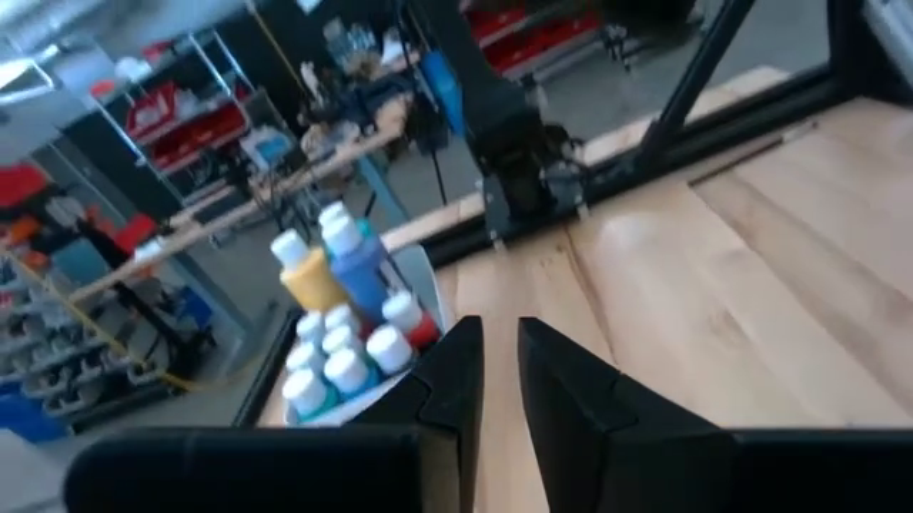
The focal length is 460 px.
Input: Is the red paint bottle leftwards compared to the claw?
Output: yes
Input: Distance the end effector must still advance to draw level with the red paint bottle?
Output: 22.9 centimeters
